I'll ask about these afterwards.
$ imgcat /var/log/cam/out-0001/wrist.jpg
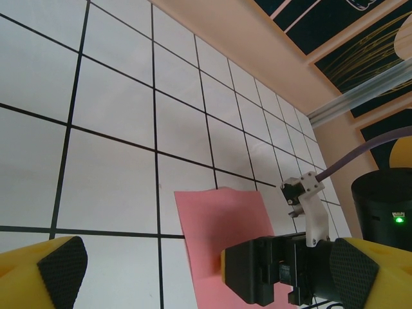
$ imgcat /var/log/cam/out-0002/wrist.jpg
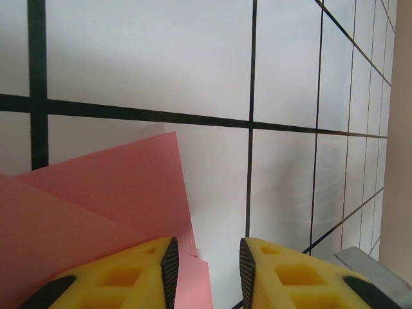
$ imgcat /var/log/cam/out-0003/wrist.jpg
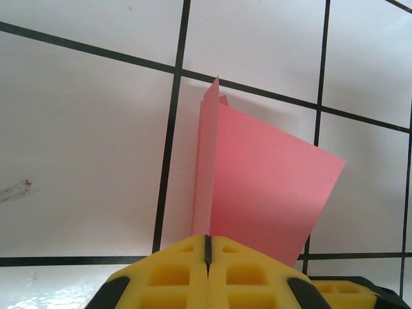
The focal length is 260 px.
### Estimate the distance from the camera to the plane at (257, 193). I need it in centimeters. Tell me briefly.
The plane at (257, 193) sits 13.2 centimeters from the camera.

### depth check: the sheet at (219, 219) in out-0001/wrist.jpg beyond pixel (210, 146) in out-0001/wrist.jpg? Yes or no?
No.

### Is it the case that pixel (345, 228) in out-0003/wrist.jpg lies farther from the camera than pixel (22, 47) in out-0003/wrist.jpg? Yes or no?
Yes.

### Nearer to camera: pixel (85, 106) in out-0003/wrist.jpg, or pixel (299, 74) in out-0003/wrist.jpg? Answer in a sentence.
Comparing how far pixel (85, 106) in out-0003/wrist.jpg and pixel (299, 74) in out-0003/wrist.jpg are from the camera, the nearer is pixel (85, 106) in out-0003/wrist.jpg.

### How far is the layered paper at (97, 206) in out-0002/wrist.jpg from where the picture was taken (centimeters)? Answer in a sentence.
The distance between the lens and the layered paper at (97, 206) in out-0002/wrist.jpg is 7.7 centimeters.

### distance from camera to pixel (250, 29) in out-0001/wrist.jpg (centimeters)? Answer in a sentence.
Pixel (250, 29) in out-0001/wrist.jpg lies at roughly 55.7 centimeters from the camera.

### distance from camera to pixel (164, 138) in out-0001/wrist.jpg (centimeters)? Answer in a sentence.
The z-distance from the camera to pixel (164, 138) in out-0001/wrist.jpg is 32.8 centimeters.

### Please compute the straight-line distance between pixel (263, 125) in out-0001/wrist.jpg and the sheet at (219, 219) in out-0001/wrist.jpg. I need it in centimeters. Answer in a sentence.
The direct distance between pixel (263, 125) in out-0001/wrist.jpg and the sheet at (219, 219) in out-0001/wrist.jpg works out to 29.0 centimeters.

